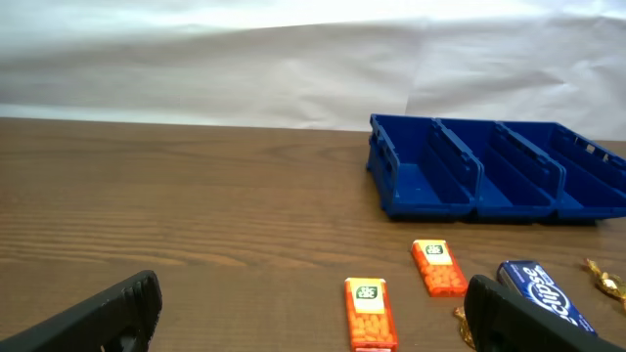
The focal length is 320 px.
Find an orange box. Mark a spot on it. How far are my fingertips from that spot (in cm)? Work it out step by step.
Where the fingertips would meet: at (306, 294), depth ~ 9.6 cm
Orange box: at (370, 318), depth ~ 26.9 cm
Forward = object depth - fingertip depth = 26.9 - 9.6 = 17.3 cm
Right of the fingertips ~ 5.4 cm
Down from the fingertips ~ 8.5 cm
Total distance = sqrt(forward**2 + right**2 + down**2) = sqrt(17.3**2 + 5.4**2 + 8.5**2) = 20.0 cm
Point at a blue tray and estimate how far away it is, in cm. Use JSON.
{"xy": [460, 169], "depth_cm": 39.3}
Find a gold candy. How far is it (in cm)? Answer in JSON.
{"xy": [457, 311], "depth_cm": 29.2}
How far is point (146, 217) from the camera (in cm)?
38.7
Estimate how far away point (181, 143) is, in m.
0.560
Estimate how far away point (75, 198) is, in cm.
41.0
